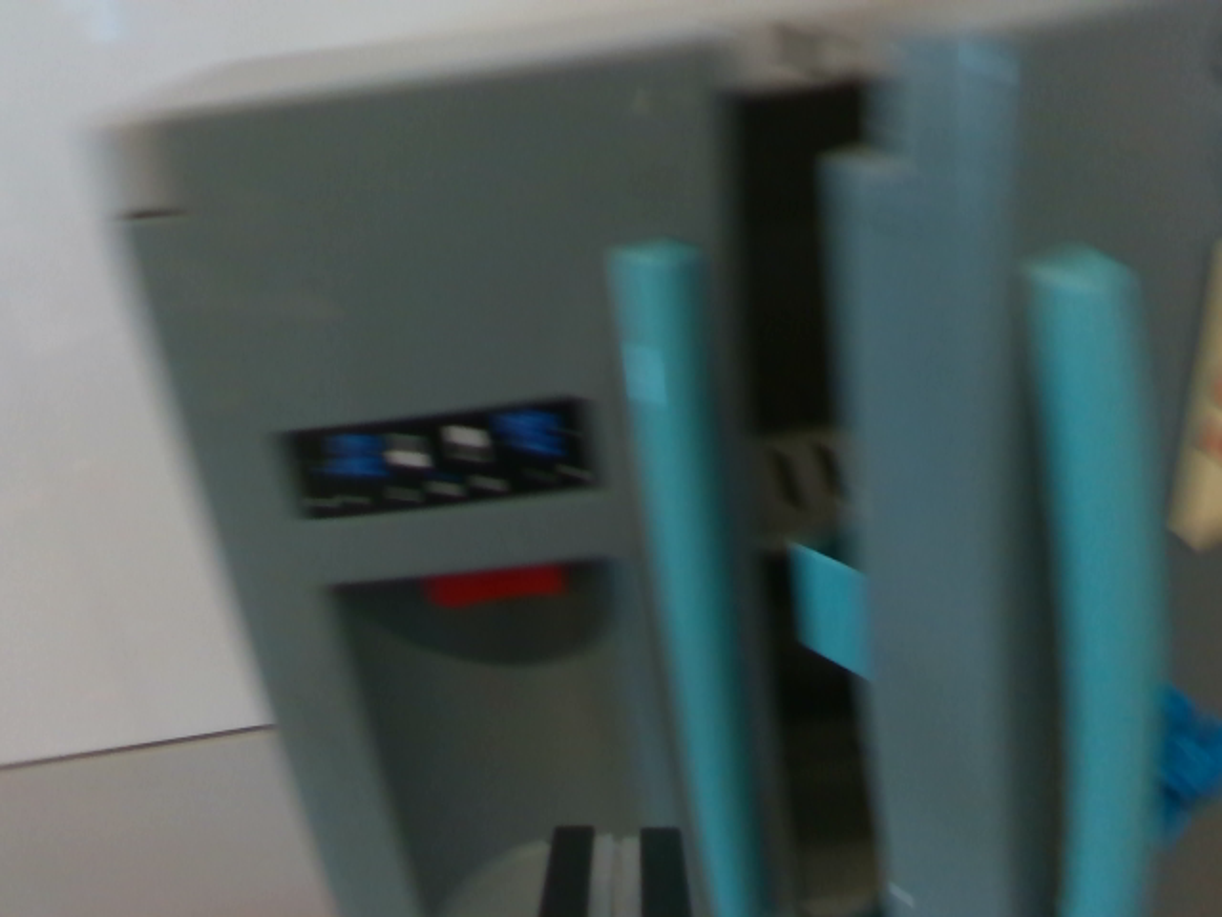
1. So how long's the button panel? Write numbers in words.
nine centimetres
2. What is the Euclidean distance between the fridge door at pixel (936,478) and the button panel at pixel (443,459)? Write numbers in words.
fourteen centimetres
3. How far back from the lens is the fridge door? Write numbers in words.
twenty-seven centimetres
